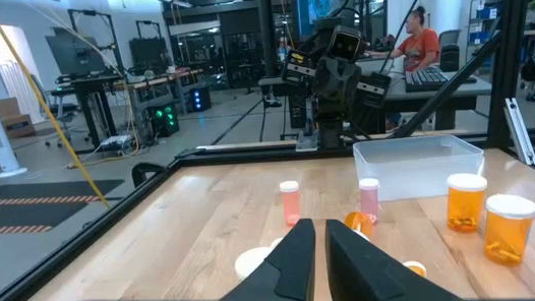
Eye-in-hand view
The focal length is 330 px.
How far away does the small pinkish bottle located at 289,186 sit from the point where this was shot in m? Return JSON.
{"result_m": 0.461}

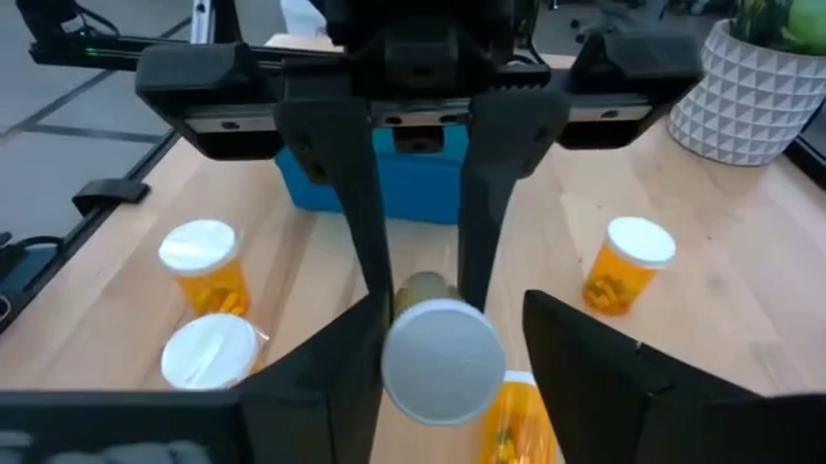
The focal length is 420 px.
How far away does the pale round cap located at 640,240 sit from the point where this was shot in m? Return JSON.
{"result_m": 0.284}

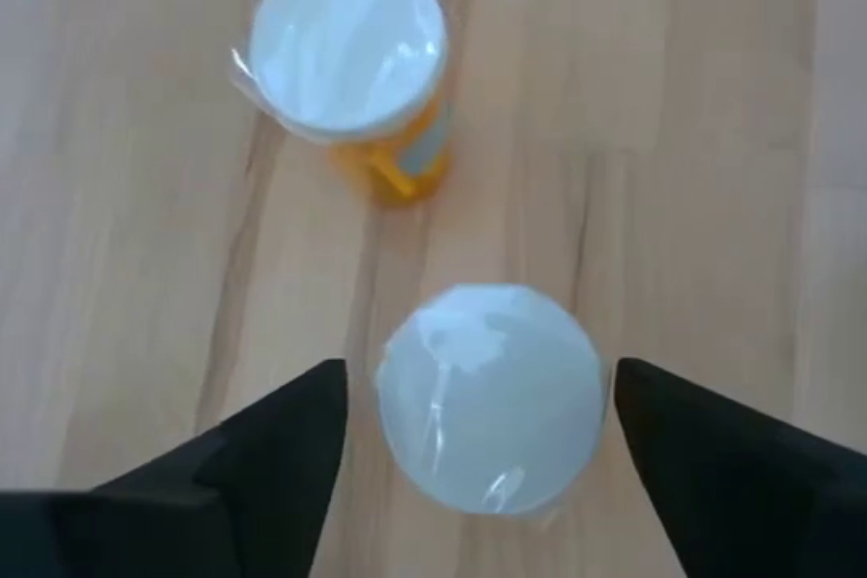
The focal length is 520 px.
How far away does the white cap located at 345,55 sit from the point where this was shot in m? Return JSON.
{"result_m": 0.115}

